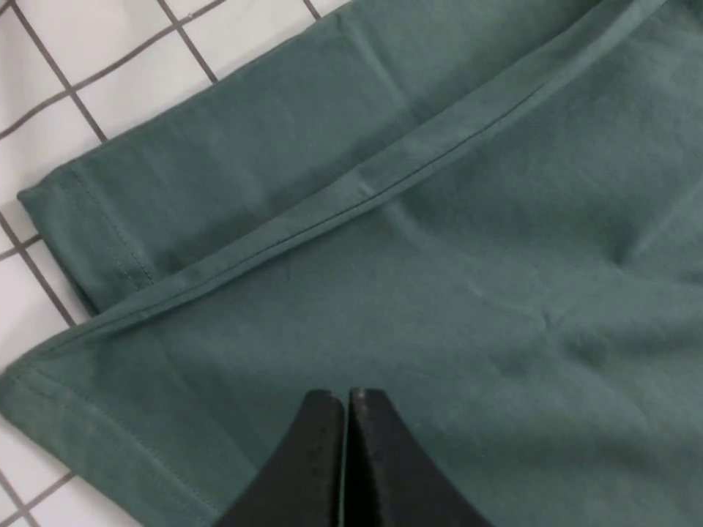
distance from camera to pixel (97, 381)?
around 23.6 centimetres
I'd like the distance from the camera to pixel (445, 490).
around 8.2 centimetres
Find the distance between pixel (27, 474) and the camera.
around 23.1 centimetres
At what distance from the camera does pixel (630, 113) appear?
around 27.0 centimetres
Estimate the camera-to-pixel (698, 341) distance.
around 26.2 centimetres
